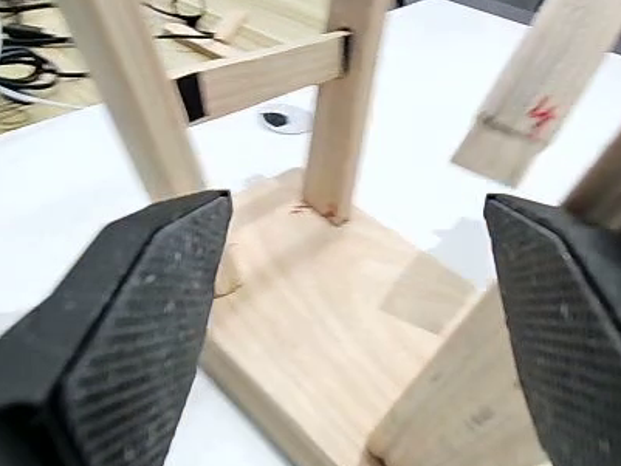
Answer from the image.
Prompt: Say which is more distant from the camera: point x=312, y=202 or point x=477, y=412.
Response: point x=312, y=202

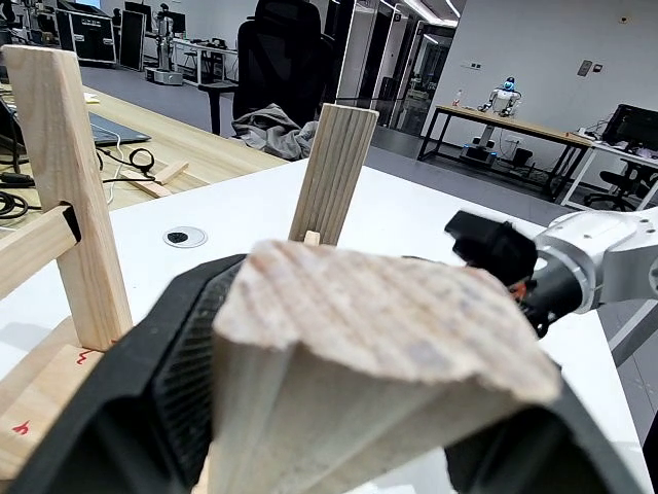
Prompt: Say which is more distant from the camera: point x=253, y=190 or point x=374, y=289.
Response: point x=253, y=190

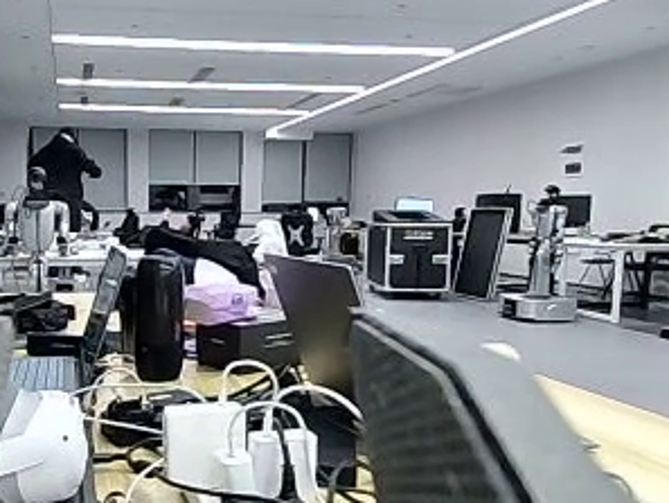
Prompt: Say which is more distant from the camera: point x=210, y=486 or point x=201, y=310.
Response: point x=201, y=310

